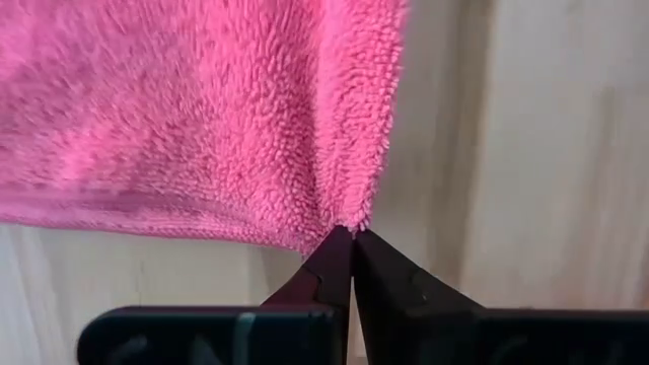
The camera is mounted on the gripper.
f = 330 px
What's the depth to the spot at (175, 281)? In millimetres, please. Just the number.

120

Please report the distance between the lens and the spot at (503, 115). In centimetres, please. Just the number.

12.3

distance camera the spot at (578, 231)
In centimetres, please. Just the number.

14.1

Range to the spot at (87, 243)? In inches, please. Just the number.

4.4

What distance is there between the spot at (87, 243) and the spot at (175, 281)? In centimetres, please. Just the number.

3.2

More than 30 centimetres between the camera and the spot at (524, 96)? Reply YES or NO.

NO

